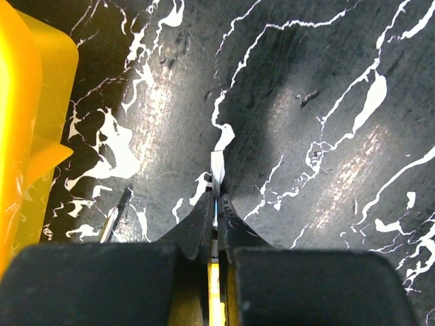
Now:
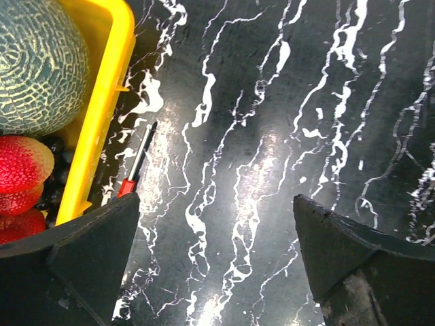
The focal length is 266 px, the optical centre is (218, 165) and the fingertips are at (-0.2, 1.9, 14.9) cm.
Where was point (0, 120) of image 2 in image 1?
out of view
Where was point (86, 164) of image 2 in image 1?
out of view
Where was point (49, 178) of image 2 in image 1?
out of view
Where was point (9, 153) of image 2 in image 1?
out of view
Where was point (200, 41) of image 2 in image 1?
[210, 61]
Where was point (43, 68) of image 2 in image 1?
out of view
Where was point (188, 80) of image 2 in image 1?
[185, 132]
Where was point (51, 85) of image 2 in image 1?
out of view
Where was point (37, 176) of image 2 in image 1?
out of view
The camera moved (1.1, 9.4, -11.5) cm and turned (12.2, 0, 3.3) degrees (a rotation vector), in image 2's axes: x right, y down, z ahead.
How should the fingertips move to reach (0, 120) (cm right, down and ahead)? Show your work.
In image 1: out of view, so can't triangulate
Estimated depth ≈ 16.4 cm
Right of the camera ≈ -13.6 cm
Down from the camera ≈ -2.8 cm
From the fingertips = (right, down, depth) - fingertips = (-13.6, -2.8, 16.4) - (-0.2, 1.9, 14.9) = (-13.4, -4.7, 1.5) cm
Between the fingers? no
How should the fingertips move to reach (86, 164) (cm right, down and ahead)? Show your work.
In image 1: out of view, so can't triangulate
Estimated depth ≈ 21.0 cm
Right of the camera = (x - centre x) * depth / focal length = (86 - 218) * 21.0 / 266 = -10.4 cm
Down from the camera = (y - centre y) * depth / focal length = (164 - 165) * 21.0 / 266 = -0.1 cm
From the fingertips = (right, down, depth) - fingertips = (-10.4, -0.1, 21.0) - (-0.2, 1.9, 14.9) = (-10.2, -2.0, 6.1) cm
Between the fingers? no
